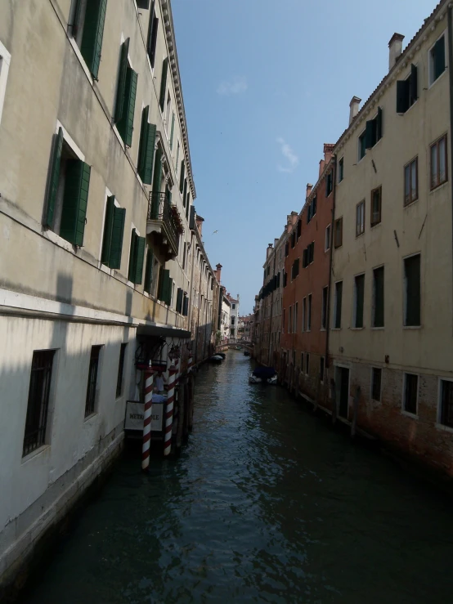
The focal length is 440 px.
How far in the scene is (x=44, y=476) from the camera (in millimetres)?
4867

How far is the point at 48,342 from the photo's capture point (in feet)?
16.0

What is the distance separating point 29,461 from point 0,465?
0.66 meters

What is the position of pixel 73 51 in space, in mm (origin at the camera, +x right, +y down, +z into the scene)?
(-1785, -2923, 5121)

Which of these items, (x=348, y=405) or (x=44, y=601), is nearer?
(x=44, y=601)

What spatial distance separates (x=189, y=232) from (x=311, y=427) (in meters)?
13.5

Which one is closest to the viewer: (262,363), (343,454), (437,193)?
(437,193)

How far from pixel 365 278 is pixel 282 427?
17.3ft

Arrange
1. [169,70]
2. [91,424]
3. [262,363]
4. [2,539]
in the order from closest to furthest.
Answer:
[2,539] → [91,424] → [169,70] → [262,363]

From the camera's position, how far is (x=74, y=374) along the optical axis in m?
5.78

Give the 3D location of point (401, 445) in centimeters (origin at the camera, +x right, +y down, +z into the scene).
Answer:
(388, 319, 974)

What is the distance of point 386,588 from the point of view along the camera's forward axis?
480cm

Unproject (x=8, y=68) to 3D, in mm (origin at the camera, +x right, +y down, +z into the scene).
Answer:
(-1817, -1950, 3668)

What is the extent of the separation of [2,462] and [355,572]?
4090 millimetres

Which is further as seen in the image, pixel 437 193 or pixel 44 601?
pixel 437 193

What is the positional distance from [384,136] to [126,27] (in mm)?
7390

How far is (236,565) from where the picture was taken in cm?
523

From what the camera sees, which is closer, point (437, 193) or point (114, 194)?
point (114, 194)

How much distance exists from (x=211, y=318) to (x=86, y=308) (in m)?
41.2

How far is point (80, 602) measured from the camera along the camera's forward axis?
4191 mm

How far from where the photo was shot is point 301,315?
22.1m

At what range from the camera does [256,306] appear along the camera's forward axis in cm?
6100

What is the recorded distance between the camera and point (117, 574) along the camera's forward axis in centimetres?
475
